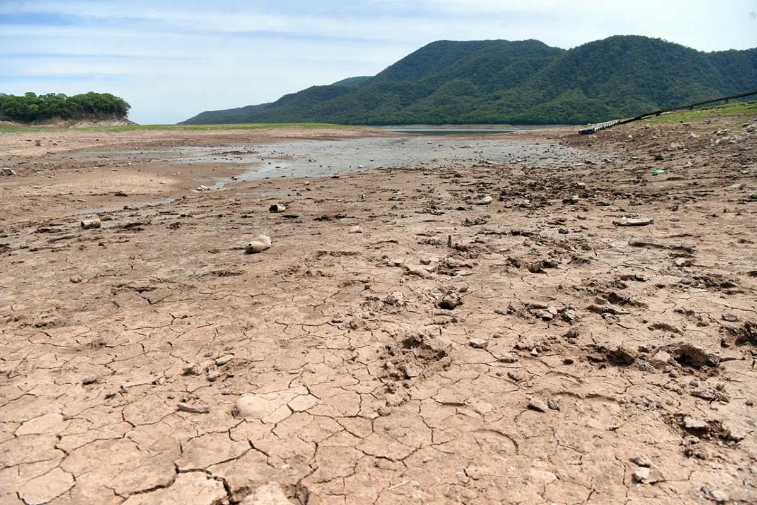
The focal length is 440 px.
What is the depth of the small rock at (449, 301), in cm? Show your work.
Edge pixels: (439, 307), (460, 295)
Real size ≈ 21.1 cm
Size in pixels = √((460 − 439)² + (307 − 295)²) = 24 px
Distance = focal length × real size / size in pixels = 440 × 21.1 / 24 = 386.8 cm
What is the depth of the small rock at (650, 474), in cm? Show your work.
Edge pixels: (632, 474), (664, 477)
Real size ≈ 14.9 cm
Size in pixels = √((664 − 632)² + (477 − 474)²) = 32 px
Distance = focal length × real size / size in pixels = 440 × 14.9 / 32 = 204.9 cm
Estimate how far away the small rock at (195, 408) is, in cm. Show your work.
Edge pixels: (176, 405), (209, 411)
Real size ≈ 20.0 cm
Size in pixels = √((209 − 176)² + (411 − 405)²) = 34 px
Distance = focal length × real size / size in pixels = 440 × 20.0 / 34 = 258.8 cm
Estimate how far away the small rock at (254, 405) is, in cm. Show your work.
Edge pixels: (233, 407), (273, 409)
Real size ≈ 23.6 cm
Size in pixels = √((273 − 233)² + (409 − 407)²) = 40 px
Distance = focal length × real size / size in pixels = 440 × 23.6 / 40 = 259.6 cm
